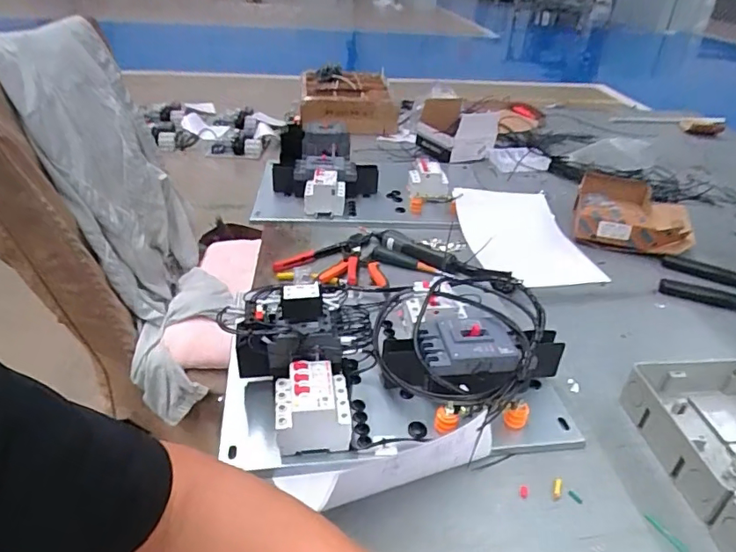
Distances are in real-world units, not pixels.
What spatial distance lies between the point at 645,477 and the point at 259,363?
17.50 inches

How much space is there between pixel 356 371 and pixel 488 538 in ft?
0.787

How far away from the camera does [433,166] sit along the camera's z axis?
103.7cm

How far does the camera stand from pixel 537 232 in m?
1.067

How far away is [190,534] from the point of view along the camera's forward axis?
12.33 inches

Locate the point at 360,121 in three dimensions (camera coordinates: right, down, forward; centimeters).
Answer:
(-1.9, -42.0, 139.5)

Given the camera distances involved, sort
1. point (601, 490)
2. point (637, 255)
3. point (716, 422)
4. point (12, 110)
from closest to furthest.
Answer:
point (601, 490), point (716, 422), point (12, 110), point (637, 255)

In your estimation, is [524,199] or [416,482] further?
[524,199]

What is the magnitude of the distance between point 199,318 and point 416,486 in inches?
21.90

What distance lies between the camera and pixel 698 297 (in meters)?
0.852

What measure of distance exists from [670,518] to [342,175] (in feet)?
2.531

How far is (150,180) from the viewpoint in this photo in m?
0.968

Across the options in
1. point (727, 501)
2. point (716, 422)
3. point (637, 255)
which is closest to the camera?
point (727, 501)

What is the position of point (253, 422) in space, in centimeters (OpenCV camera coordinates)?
(-13.9, 17.8, 62.4)

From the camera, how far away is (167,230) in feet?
3.440

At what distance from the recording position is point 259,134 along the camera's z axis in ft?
9.151

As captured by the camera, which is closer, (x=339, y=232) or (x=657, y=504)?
(x=657, y=504)

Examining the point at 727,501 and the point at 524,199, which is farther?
the point at 524,199

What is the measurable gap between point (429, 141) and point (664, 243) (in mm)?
591

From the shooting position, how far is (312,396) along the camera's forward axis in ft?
1.712

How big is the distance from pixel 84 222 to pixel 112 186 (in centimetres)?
8.9

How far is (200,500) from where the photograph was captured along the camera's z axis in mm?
327

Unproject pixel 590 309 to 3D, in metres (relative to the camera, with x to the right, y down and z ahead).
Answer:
(0.352, 0.053, 0.810)
